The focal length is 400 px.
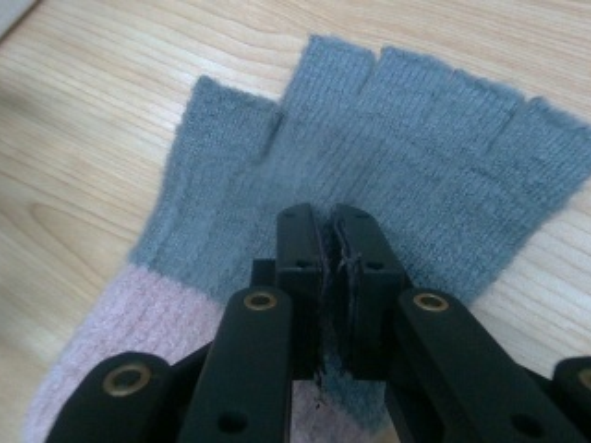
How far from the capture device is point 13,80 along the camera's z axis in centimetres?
19.3

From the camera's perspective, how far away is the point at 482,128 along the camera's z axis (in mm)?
111

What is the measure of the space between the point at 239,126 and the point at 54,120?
0.119 m

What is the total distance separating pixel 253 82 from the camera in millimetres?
187

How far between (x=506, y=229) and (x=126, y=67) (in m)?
0.180

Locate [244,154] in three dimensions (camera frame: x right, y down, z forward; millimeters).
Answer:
(-14, -19, 114)

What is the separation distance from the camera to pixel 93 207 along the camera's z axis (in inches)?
6.58

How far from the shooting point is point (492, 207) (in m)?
0.115

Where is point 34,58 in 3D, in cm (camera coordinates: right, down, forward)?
(-13.3, -8.3, 19.8)

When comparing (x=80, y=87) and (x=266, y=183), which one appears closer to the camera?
(x=266, y=183)

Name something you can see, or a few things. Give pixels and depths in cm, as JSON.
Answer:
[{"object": "top grey-and-pink fingerless glove", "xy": [407, 139], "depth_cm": 11.0}]

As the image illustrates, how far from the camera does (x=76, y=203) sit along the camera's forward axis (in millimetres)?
168

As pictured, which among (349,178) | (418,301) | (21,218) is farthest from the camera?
(21,218)

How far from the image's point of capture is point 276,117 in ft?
0.383

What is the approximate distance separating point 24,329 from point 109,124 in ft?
0.308

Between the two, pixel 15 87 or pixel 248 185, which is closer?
pixel 248 185

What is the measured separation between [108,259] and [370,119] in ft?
0.378

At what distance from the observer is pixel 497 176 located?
111 millimetres
